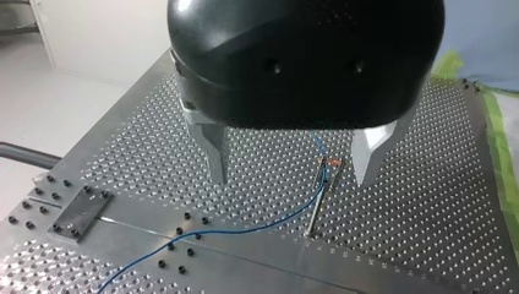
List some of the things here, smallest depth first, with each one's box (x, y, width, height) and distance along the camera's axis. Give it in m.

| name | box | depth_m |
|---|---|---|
| metal plate | [53, 55, 466, 238] | 0.652 |
| metal rod | [0, 142, 61, 28] | 0.703 |

